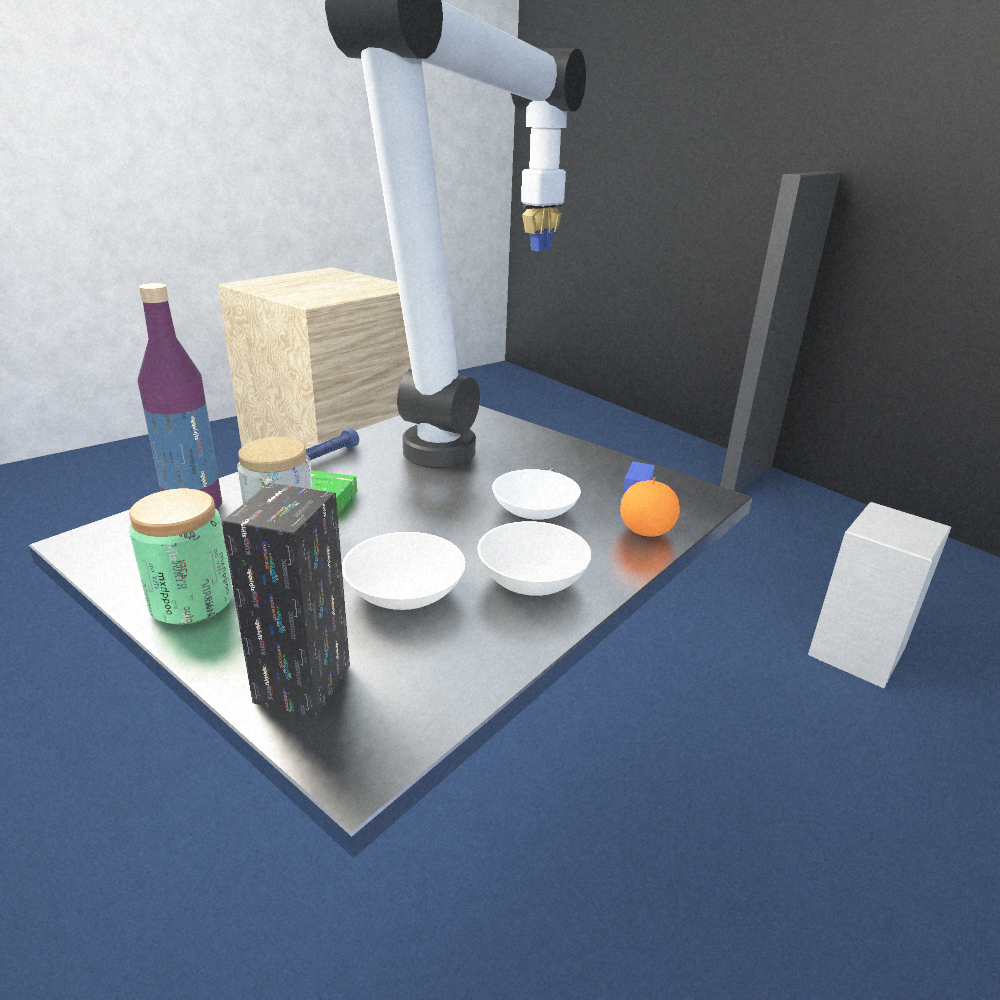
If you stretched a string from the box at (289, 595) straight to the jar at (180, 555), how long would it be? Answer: 20.0 centimeters
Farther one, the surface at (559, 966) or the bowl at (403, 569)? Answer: the surface at (559, 966)
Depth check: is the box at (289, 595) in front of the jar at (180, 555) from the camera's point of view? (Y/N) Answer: Y
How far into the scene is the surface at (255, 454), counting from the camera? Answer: 88.8 centimeters
